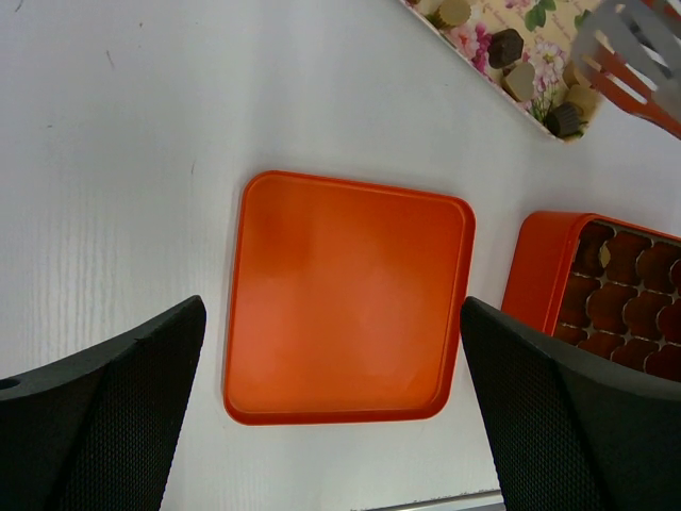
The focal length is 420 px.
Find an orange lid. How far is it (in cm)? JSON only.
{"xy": [351, 270], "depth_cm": 32.1}
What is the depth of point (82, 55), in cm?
25.0
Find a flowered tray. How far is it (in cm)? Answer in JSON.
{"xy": [547, 23], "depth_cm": 33.9}
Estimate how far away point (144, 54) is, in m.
0.260
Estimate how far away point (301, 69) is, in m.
0.289
